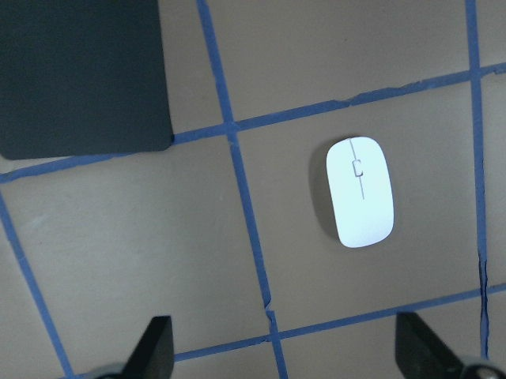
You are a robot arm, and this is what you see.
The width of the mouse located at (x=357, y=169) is 2.3 in.
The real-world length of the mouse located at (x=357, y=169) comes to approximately 4.4 in.
